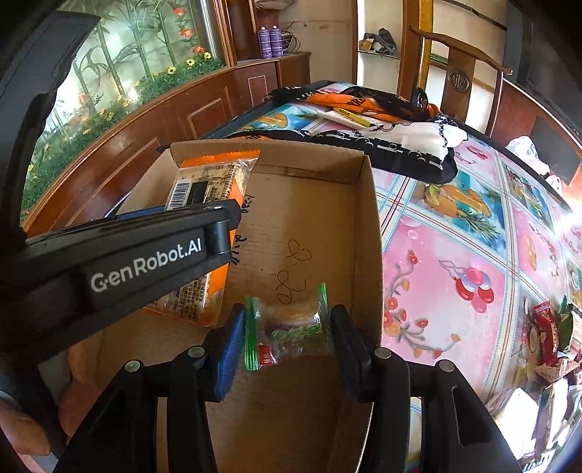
Depth ordering question: the surface at (195, 319) in front of the surface at (269, 302) relative to the camera? (yes/no)
Yes

Tell me how far it is between the surface at (269, 302) and the surface at (409, 107).
Roughly 0.344 m in a straight line.

What is the distance between the surface at (410, 304) and the surface at (273, 360), measured point to point?
Just about 0.104 m.

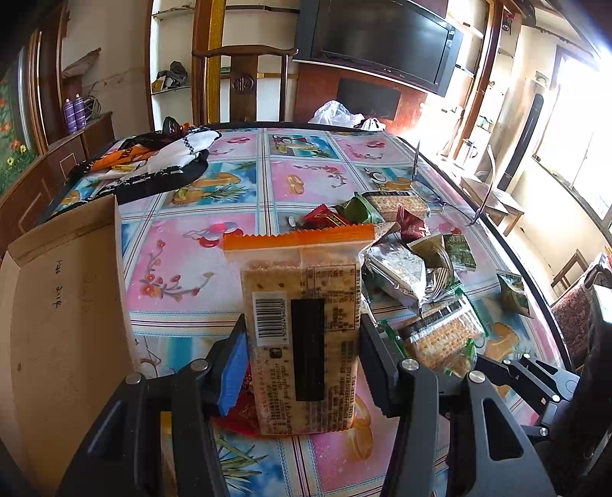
Depth ordering question: the surface at (432, 188) in front of the surface at (322, 409) relative to the camera? (yes/no)
No

Tell me how far it is between the surface at (221, 267) and the surface at (402, 247).
Roughly 0.178 m in a straight line.

What is the distance between the surface at (322, 409) and the surface at (409, 372), measured point to point?
Just about 0.067 m.

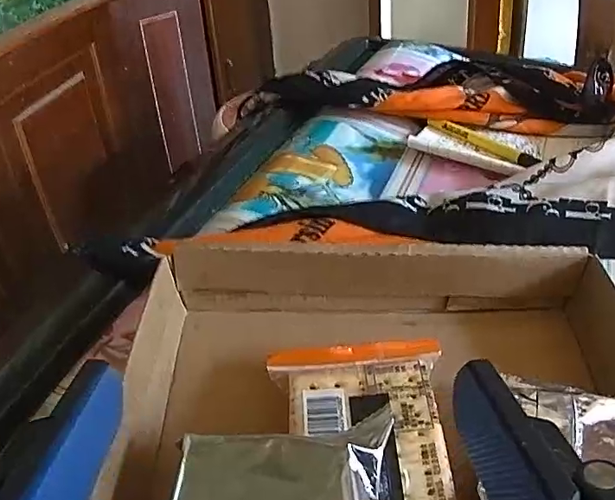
Depth ordering question: the surface at (299, 490) in front of the surface at (66, 212) relative to the camera? (yes/no)
Yes

Tell me how far it is between the surface at (234, 413) and the surface at (299, 490).
Roughly 0.075 m in a straight line.

What is the distance between the surface at (392, 473) and the surface at (417, 317), measured point to point?
Just about 0.097 m.

